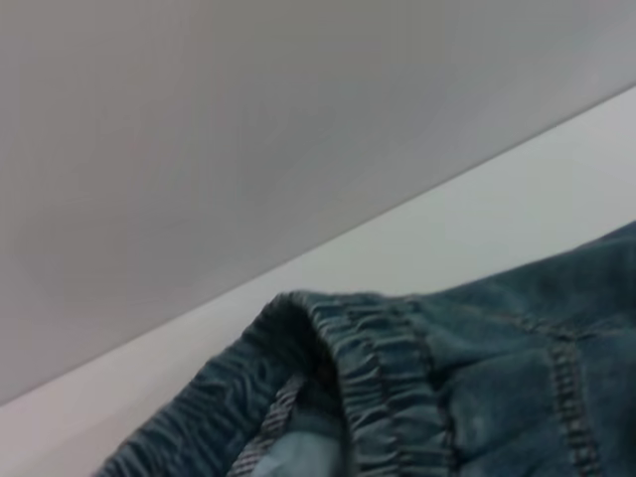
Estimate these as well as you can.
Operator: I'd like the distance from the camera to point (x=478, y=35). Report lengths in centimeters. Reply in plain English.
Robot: The z-distance from the camera to point (x=478, y=35) is 36.0cm.
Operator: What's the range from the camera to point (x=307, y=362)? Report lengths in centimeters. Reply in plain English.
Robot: From the viewpoint of this photo, point (x=307, y=362) is 29.6cm away.
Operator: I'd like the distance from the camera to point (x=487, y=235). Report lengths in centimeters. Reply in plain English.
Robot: Point (x=487, y=235) lies at roughly 38.7cm from the camera.
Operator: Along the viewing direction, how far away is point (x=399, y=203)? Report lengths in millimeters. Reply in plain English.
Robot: In this image, the depth of point (x=399, y=203) is roughly 412mm.
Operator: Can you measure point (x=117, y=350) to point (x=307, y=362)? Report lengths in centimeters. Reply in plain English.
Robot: As the crow flies, point (x=117, y=350) to point (x=307, y=362) is 11.5cm.
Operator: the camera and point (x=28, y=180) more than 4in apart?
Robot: yes
